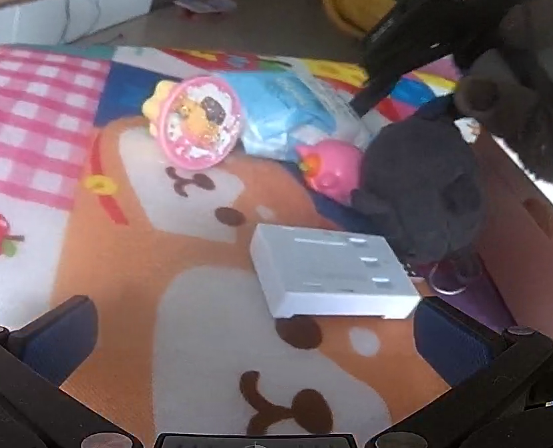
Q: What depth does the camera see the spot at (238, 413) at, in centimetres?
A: It's about 16.9 cm away.
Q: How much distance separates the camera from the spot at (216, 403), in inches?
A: 6.6 in or so.
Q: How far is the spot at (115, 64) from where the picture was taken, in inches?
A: Roughly 14.0 in from the viewpoint.
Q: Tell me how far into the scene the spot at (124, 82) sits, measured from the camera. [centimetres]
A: 33.9 cm.
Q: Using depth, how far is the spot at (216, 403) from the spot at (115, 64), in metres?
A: Best guess: 0.283 m.
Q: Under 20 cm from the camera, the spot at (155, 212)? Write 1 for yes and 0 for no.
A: 0
